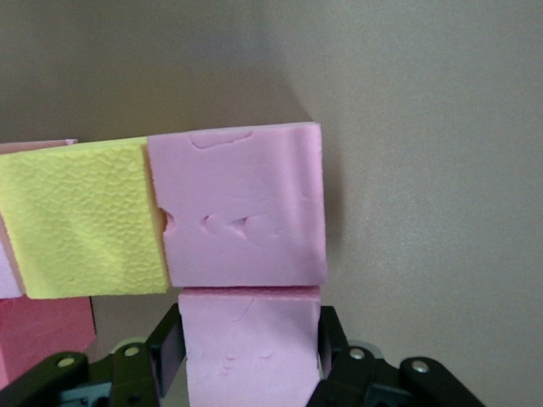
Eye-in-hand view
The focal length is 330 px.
**Question:** Depth reading at the pink block? Give it in cm.
**Answer:** 13.7 cm

